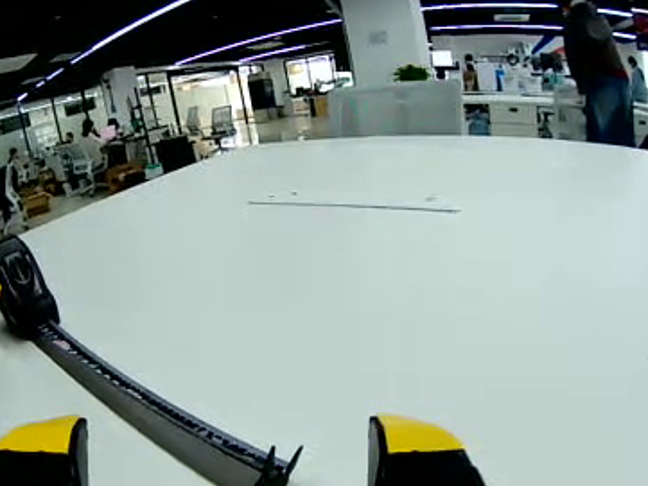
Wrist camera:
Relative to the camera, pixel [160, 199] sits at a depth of 0.646 m.
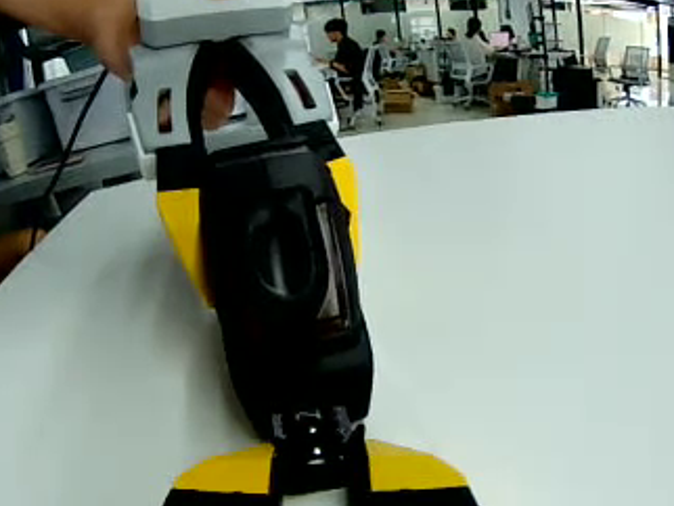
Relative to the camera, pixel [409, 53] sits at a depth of 5.202 m.
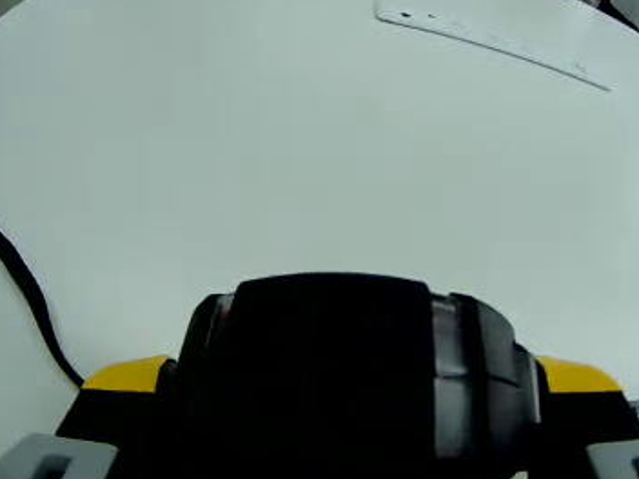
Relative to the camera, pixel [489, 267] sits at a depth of 0.171 m.
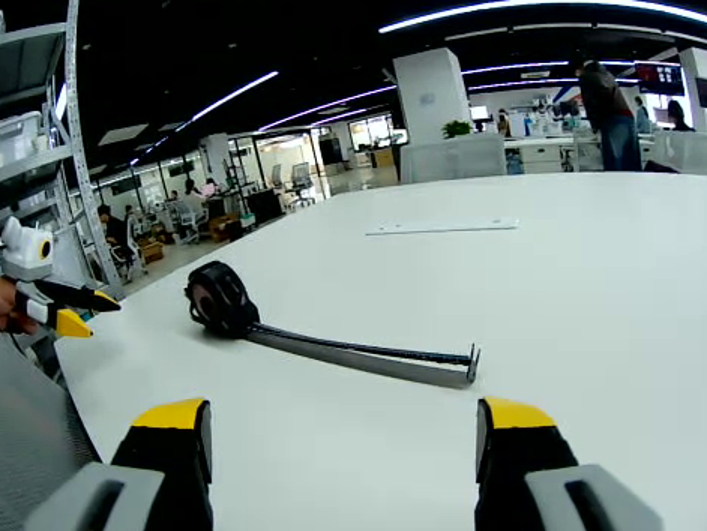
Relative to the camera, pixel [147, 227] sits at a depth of 4.619 m.
